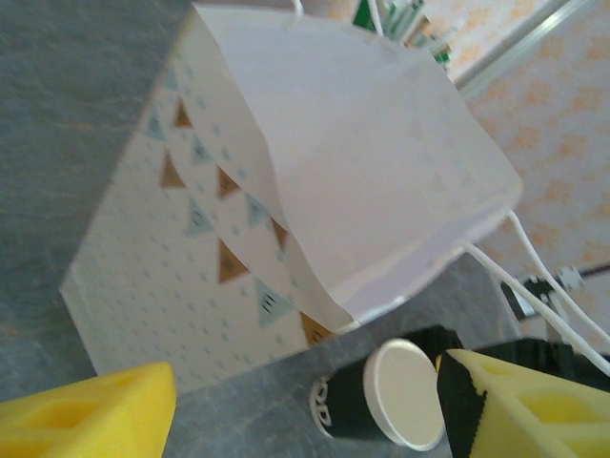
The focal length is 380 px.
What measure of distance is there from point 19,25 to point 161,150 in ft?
1.253

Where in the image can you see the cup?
(381,393)

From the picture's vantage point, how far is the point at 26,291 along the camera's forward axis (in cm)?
28.5

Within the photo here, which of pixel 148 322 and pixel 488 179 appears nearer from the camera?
pixel 148 322

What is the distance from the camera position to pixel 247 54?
0.159 m

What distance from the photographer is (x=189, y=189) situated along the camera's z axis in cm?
14.1

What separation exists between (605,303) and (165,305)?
817 millimetres

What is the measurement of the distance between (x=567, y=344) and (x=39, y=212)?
45.2cm

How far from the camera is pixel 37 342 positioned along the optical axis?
0.904ft

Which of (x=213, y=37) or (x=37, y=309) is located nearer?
(x=213, y=37)

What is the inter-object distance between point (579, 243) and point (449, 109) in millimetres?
655

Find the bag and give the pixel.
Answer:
(315, 162)

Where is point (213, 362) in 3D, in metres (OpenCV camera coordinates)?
(-0.036, 0.054, 0.154)

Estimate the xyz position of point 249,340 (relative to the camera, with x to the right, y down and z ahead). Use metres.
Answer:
(-0.018, 0.039, 0.133)

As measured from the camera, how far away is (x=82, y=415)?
0.233 ft

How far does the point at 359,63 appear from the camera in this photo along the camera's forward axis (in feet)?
0.733

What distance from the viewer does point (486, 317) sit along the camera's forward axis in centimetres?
67.6

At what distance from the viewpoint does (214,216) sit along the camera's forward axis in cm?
13.5

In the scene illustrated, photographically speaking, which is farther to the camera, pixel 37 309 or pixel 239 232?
pixel 37 309
